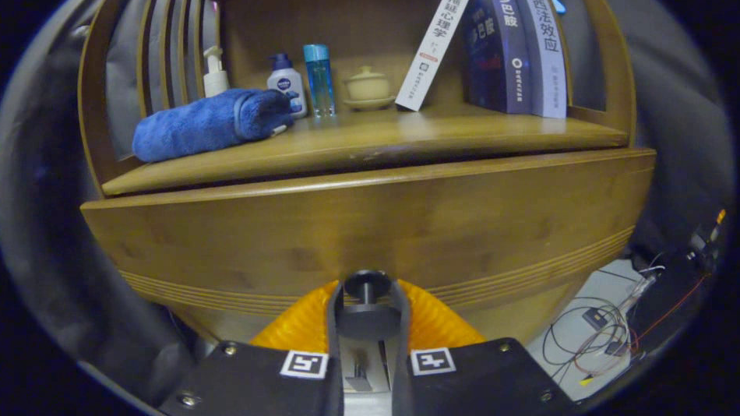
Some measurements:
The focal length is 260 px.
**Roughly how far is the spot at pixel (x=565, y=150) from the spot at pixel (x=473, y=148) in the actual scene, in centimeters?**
8.4 cm

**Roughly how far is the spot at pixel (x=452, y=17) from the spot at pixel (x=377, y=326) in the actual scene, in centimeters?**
37.4 cm

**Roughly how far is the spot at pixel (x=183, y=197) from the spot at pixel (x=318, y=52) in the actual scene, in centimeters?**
33.1 cm

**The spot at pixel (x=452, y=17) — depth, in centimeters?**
The spot at pixel (x=452, y=17) sits about 22.1 cm away.

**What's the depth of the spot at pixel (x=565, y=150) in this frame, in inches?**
Close to 5.7 in.

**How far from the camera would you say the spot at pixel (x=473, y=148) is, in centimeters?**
Looks like 14.3 cm.

